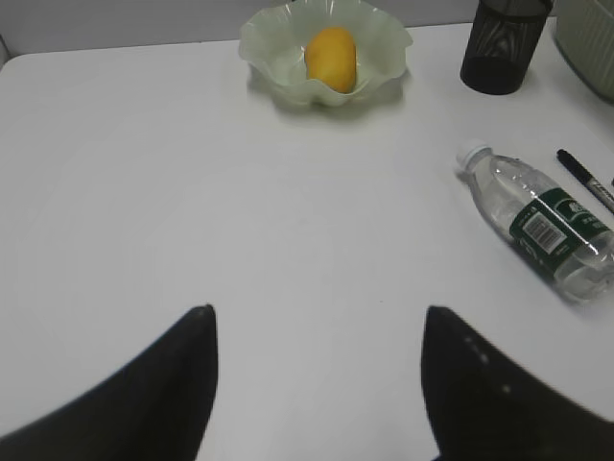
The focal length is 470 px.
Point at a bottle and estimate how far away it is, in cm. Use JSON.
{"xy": [568, 244], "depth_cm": 38.2}
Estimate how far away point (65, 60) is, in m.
0.64
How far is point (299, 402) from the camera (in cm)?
33.8
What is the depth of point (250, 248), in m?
0.43
